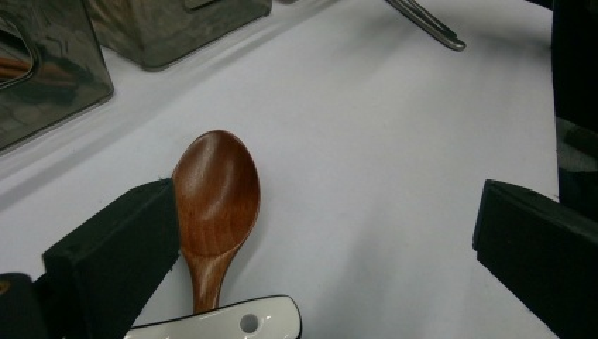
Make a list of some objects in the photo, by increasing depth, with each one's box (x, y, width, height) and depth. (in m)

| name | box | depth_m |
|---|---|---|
| brown wooden spoon | [172, 130, 89, 184] | 0.145 |
| transparent gray plastic bin | [0, 0, 113, 150] | 0.155 |
| transparent gray plastic bin | [85, 0, 187, 71] | 0.197 |
| metal tongs | [386, 0, 79, 51] | 0.319 |

